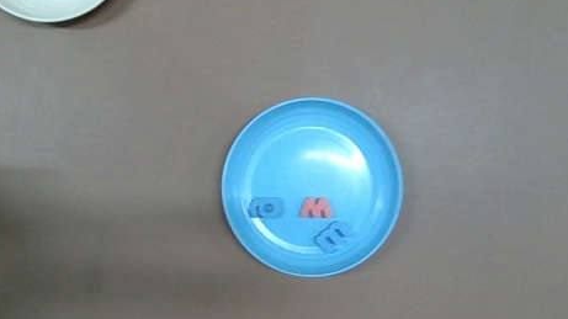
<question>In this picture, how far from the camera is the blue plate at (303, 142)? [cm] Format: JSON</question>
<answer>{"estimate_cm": 54}</answer>
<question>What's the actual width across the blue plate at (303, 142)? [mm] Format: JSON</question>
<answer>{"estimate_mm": 199}</answer>
